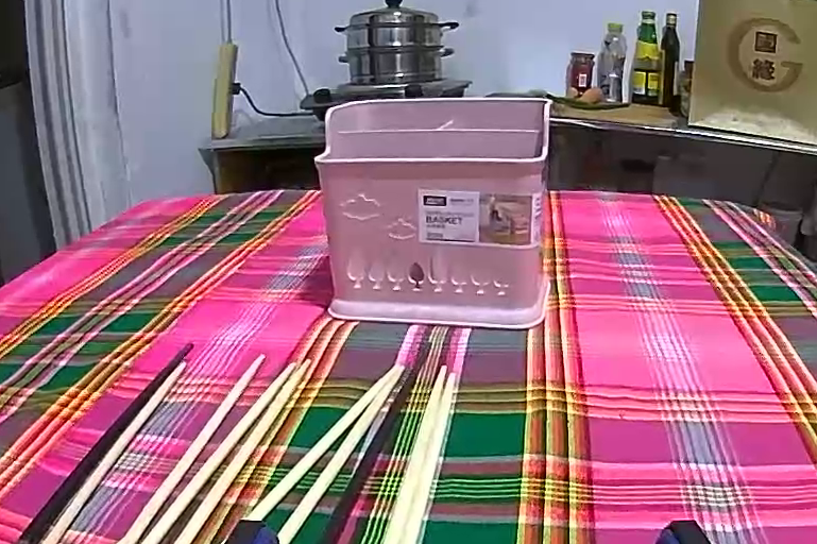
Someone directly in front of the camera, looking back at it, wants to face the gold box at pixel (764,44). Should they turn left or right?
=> left
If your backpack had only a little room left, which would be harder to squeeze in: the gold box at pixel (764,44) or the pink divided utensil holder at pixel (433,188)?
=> the gold box
